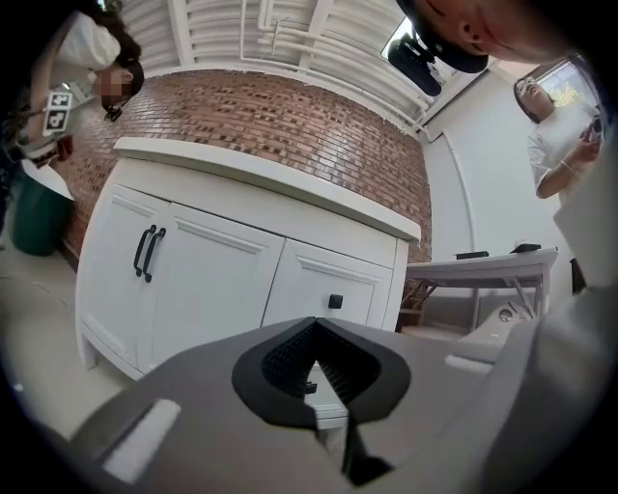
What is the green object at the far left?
It looks like a green bin with a white liner.
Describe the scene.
A fisheye view shows a white cabinet with black handles in front of a brick wall, with a gripper's dark jaws in the foreground. People are visible at the upper left and on the right side. A light-colored table stands to the right, and a green bin is on the left.
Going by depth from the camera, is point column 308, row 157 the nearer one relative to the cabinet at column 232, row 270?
nope
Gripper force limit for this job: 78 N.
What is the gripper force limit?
78 N
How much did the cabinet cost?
I can't tell its price from a photo.
